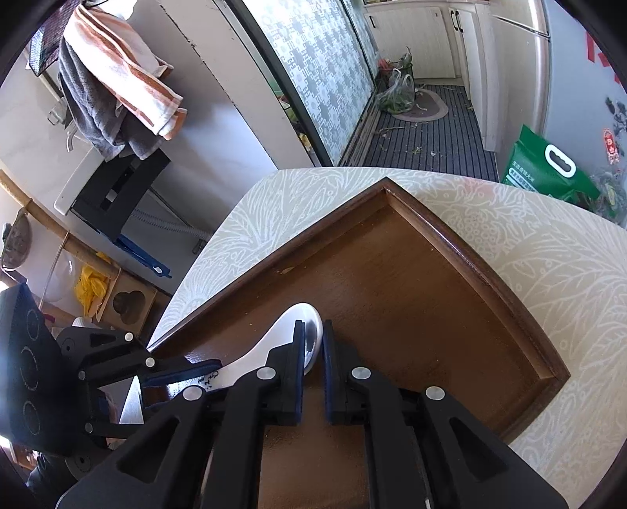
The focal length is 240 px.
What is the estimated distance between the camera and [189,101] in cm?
39.4

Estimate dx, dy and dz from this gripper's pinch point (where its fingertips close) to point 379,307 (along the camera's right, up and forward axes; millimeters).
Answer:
(39, 10, 10)

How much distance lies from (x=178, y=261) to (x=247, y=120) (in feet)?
2.838

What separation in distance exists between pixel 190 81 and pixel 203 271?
42.3cm

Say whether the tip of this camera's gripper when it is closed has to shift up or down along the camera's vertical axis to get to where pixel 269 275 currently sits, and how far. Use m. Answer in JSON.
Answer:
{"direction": "up", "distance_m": 0.029}

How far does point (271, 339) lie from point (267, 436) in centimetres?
6.6

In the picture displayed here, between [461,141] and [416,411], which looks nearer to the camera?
[416,411]

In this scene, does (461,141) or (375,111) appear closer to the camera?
(461,141)

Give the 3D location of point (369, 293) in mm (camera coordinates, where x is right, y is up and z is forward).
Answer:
(35, -18, 146)

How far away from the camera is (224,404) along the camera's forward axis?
0.069 metres

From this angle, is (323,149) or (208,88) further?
(323,149)

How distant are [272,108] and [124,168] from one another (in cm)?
49.2

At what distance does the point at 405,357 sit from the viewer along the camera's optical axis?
0.390 feet

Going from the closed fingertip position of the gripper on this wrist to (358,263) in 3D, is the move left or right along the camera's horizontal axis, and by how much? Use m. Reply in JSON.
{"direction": "right", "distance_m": 0.030}

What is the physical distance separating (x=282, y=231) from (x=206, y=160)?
0.548m

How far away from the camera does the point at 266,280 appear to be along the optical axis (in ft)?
0.561

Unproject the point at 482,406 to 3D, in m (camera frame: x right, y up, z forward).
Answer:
(0.090, -0.075, 0.086)

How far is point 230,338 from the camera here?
0.553 feet

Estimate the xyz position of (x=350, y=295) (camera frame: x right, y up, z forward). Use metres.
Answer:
(0.024, -0.020, 0.150)

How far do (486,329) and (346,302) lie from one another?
0.292ft

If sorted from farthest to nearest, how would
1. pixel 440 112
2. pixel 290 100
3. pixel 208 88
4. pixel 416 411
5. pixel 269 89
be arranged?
1. pixel 440 112
2. pixel 290 100
3. pixel 269 89
4. pixel 208 88
5. pixel 416 411

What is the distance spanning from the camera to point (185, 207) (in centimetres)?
95.2

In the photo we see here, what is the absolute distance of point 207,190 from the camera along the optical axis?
2.500 feet

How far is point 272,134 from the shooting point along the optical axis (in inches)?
20.29

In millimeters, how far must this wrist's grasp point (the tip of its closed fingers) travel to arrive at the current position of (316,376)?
30

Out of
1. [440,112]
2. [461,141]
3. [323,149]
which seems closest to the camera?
[323,149]

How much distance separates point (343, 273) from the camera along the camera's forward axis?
0.523ft
